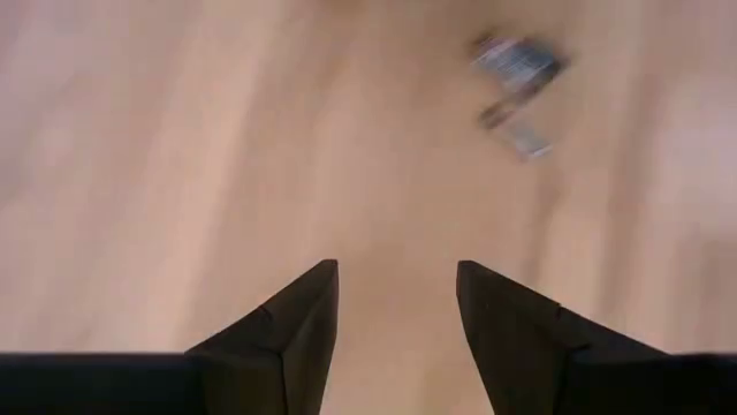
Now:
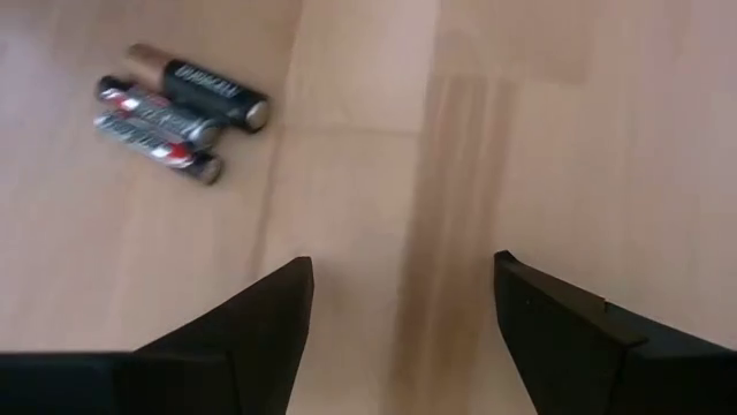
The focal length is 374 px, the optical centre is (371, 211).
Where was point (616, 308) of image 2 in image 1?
on the gripper
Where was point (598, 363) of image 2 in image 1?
on the gripper
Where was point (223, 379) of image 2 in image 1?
on the gripper
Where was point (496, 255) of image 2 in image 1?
on the gripper
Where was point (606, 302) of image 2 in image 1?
on the gripper
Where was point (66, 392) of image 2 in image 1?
on the gripper
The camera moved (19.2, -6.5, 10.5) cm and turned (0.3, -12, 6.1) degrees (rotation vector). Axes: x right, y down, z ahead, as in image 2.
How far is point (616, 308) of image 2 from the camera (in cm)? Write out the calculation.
Match in image 1: it moves with the camera, so can't triangulate
Estimated depth: about 7.2 cm
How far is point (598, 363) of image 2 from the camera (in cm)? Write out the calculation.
Match in image 1: it moves with the camera, so can't triangulate
Estimated depth: about 6.4 cm
